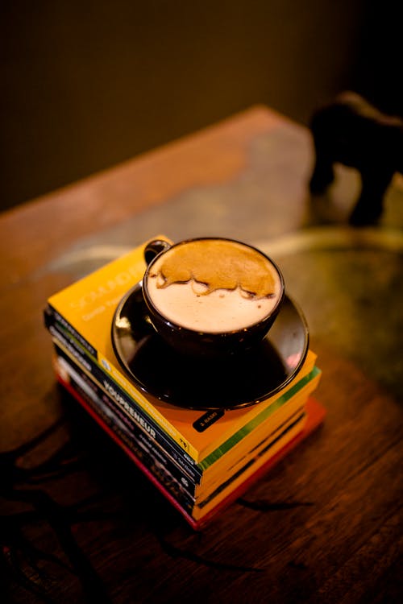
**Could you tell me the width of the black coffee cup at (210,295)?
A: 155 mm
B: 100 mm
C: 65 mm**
B

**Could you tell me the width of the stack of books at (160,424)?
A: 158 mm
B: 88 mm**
A

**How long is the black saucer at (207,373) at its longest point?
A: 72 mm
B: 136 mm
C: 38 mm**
B

